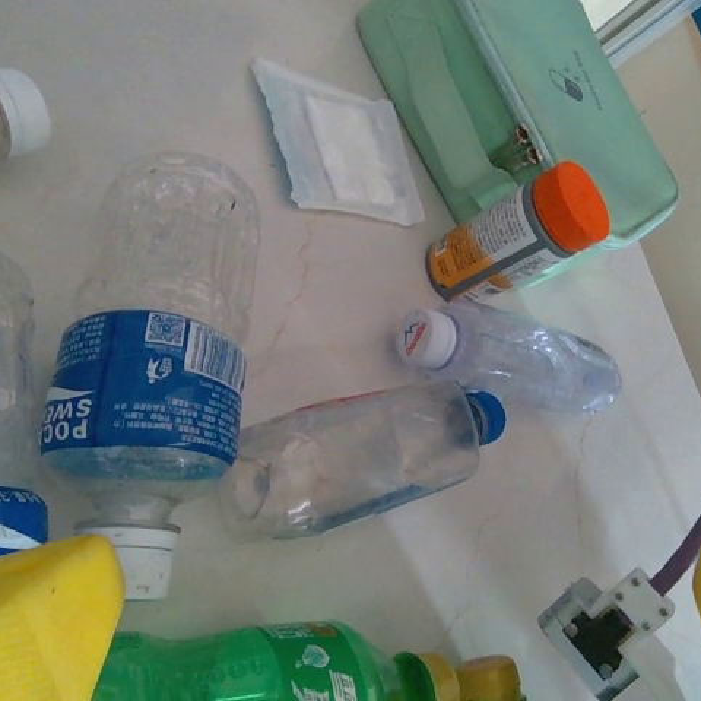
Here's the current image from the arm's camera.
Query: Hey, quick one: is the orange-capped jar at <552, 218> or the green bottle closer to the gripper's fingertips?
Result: The green bottle
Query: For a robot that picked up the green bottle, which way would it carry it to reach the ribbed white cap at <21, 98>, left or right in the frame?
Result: Left
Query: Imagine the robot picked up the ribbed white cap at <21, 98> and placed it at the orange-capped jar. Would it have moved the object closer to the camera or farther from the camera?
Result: Farther
